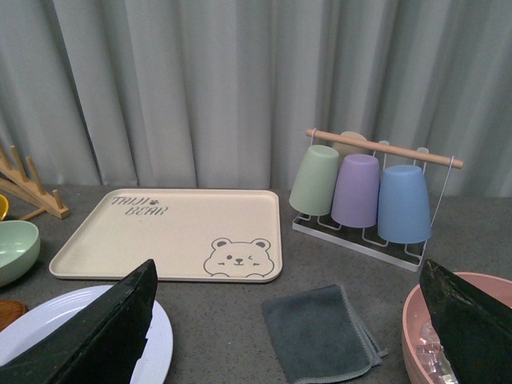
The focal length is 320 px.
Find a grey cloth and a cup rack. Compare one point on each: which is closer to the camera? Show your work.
Grey cloth: pixel (320, 333), depth ≈ 40.5 cm
Cup rack: pixel (356, 249), depth ≈ 55.8 cm
Depths: 40.5 < 55.8
Answer: grey cloth
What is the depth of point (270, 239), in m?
0.582
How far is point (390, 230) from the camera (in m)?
0.487
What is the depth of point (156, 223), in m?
0.634
